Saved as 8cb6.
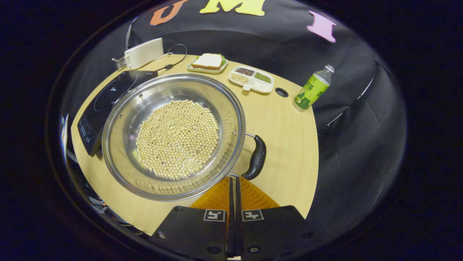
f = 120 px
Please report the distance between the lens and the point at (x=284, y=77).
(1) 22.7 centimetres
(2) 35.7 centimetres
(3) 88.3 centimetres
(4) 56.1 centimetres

4

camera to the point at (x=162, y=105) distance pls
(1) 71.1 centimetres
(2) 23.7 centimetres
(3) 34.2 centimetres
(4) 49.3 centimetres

2

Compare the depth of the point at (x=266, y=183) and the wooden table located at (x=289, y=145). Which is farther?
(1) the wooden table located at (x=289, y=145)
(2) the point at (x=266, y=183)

1

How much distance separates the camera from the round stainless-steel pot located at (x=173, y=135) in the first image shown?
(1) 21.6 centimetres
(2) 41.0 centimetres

1

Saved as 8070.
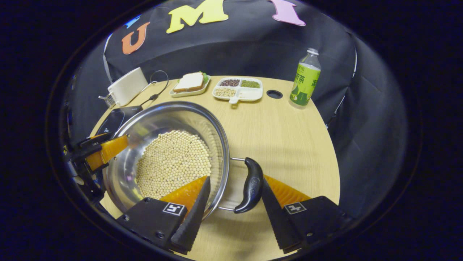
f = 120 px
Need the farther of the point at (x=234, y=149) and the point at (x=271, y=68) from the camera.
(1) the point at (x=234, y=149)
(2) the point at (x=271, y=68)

2

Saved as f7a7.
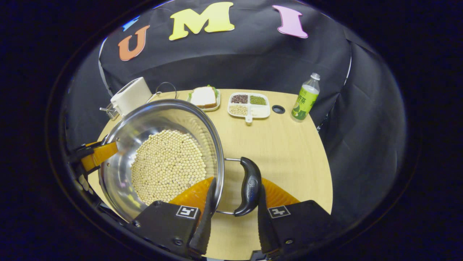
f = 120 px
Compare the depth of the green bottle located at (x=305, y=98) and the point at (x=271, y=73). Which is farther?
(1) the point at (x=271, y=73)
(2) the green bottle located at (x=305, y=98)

1

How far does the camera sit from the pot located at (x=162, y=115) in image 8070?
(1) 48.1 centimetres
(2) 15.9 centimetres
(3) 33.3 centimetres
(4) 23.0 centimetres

4

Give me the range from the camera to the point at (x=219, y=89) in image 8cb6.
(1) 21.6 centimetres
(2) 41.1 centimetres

1

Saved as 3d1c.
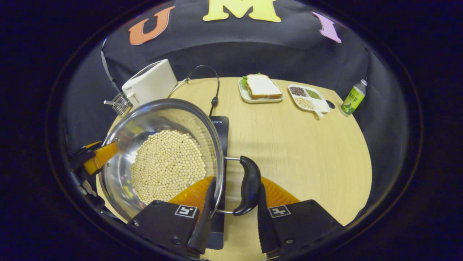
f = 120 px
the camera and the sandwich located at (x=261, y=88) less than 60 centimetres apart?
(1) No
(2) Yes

2

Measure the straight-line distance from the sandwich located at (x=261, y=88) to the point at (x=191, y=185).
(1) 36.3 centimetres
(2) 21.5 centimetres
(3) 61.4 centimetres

1

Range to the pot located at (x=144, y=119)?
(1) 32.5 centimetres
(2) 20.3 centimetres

2

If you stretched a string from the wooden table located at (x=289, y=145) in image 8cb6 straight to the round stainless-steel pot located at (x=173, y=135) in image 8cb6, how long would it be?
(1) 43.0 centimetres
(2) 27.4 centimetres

2

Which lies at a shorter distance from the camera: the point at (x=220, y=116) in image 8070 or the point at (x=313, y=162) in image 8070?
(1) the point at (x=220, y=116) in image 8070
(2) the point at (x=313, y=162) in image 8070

2

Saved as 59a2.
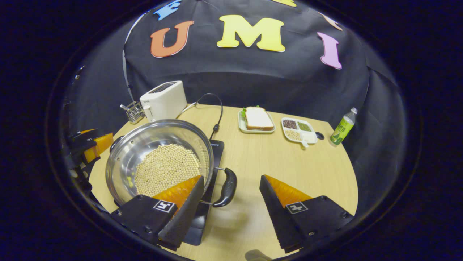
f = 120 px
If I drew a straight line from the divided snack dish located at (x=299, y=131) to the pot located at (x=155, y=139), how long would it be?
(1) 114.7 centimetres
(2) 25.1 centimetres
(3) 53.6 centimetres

3

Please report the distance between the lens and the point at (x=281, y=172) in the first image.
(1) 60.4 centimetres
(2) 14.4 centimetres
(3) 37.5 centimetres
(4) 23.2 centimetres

4

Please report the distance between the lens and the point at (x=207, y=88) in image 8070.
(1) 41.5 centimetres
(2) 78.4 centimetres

1

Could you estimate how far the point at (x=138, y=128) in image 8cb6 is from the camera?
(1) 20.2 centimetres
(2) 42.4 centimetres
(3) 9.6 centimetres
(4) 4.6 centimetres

1

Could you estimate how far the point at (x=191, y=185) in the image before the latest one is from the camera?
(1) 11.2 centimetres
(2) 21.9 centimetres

1

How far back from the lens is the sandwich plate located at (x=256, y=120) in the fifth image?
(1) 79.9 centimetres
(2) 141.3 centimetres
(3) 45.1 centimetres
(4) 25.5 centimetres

3

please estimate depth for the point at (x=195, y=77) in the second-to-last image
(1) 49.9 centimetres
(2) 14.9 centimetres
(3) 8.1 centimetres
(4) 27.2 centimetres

1

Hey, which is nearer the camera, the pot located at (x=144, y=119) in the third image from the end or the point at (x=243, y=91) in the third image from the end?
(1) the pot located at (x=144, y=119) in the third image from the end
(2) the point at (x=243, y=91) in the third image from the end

1

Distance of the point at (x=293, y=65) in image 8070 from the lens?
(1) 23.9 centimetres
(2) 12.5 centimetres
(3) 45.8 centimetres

3

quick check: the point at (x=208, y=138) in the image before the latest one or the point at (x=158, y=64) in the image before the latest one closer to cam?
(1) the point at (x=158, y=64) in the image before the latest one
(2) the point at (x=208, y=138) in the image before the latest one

2

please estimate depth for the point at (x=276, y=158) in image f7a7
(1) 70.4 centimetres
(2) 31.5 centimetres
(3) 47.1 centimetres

2

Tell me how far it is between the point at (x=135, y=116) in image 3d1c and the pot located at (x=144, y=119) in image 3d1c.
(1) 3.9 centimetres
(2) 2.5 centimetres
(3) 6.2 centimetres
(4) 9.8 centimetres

2

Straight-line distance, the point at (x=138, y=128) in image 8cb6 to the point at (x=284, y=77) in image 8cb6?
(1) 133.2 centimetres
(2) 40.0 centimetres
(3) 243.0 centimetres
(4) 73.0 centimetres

4

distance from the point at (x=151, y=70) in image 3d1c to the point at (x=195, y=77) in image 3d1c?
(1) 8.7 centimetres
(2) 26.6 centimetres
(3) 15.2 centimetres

2

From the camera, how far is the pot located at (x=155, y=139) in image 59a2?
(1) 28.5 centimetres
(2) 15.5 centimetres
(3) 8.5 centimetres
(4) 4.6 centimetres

1

